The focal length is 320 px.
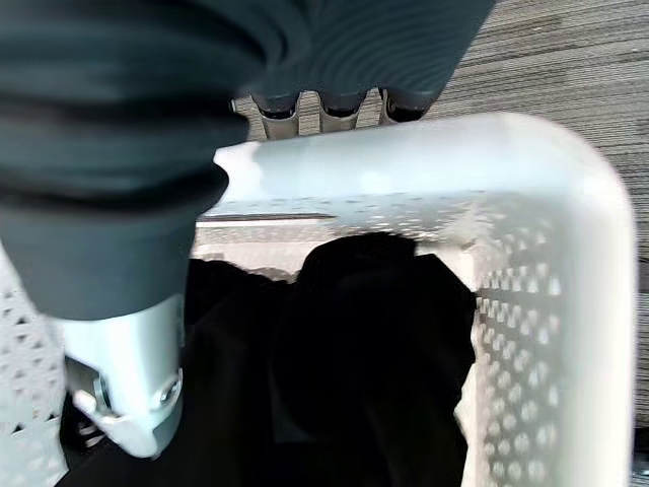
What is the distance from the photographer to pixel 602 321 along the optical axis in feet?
0.318

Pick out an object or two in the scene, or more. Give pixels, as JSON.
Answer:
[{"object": "black cloth", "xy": [355, 355]}]

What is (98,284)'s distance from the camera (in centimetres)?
5.5

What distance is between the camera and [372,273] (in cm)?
20.4

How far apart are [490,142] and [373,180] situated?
0.034m

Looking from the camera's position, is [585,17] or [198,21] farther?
[585,17]

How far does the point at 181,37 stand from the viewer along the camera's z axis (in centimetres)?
3.7

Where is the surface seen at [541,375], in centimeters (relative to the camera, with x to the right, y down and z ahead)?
(9.6, 4.9, 13.3)

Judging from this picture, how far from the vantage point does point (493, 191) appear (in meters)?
0.098

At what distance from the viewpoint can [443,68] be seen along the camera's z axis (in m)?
0.088

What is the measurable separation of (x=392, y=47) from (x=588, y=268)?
0.087m

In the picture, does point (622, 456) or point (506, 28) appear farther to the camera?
point (506, 28)

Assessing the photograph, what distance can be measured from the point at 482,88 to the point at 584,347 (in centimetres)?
57.5

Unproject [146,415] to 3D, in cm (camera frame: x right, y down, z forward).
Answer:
(-3.7, 3.5, 7.3)

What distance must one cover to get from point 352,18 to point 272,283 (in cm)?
18.1

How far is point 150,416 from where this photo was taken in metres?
0.074

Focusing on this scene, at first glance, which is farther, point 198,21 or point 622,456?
point 622,456

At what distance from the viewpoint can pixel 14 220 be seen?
4.5 centimetres
